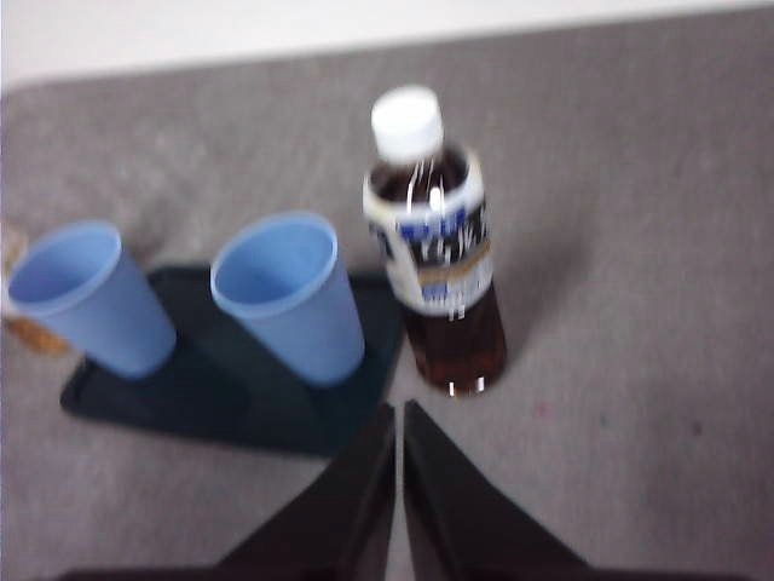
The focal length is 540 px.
| the cup at 52,293 width estimate | 0.075 meters |
